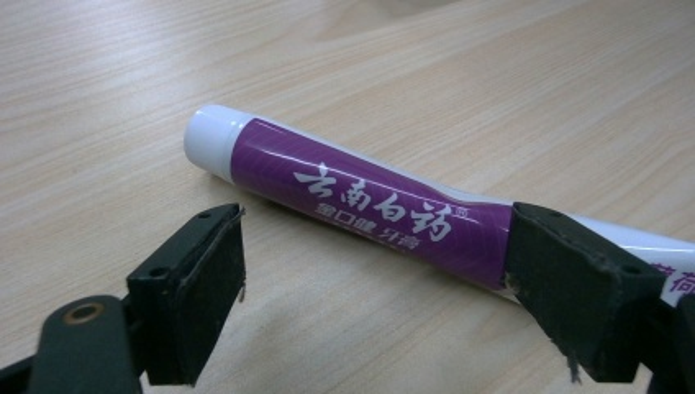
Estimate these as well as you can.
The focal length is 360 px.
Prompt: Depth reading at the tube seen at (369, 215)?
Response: About 12 centimeters

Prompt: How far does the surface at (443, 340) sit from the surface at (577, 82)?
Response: About 17 centimeters

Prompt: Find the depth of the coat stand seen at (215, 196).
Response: Not in this picture

